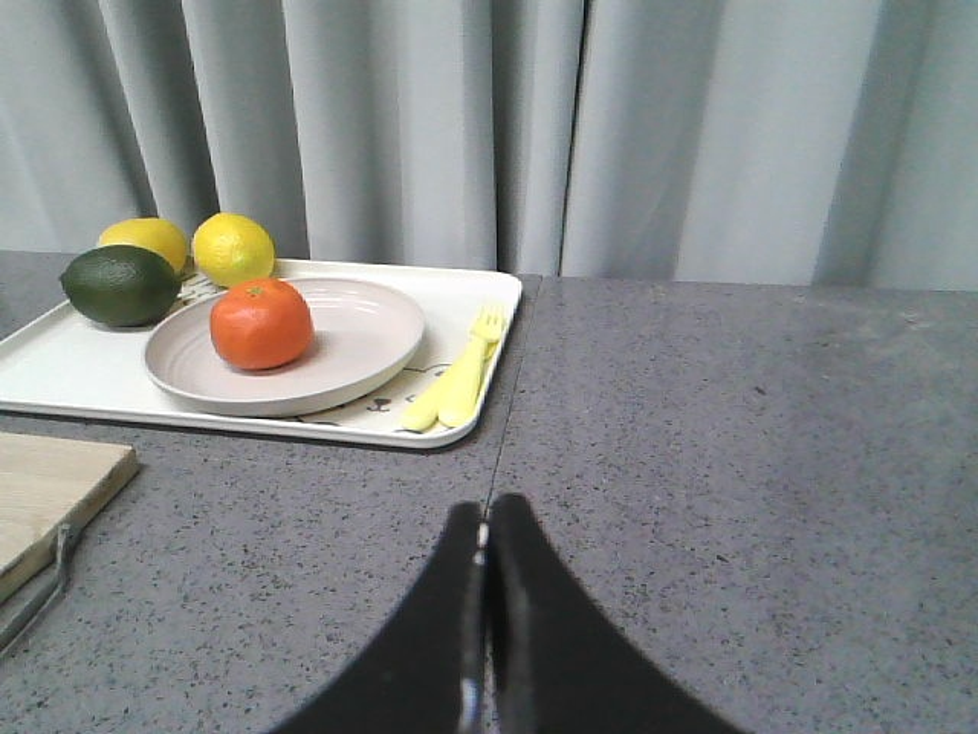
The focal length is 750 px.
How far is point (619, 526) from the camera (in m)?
0.399
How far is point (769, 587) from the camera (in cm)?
36.0
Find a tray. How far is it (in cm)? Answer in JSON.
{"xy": [66, 366], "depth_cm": 56.8}
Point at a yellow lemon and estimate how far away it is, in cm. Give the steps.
Position in the image: (233, 245)
Endpoints: (194, 258), (271, 237)
Apparent size = √((271 − 194)² + (258 − 237)²) = 80 px
Actual size ≈ 6.6 cm
Depth = focal length × actual size / apparent size = 750 × 6.6 / 80 = 61.9 cm
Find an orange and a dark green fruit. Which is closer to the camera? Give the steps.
Orange: pixel (260, 320), depth ≈ 51.5 cm
Dark green fruit: pixel (119, 283), depth ≈ 58.3 cm
Depths: 51.5 < 58.3
Answer: orange
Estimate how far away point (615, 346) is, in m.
0.579
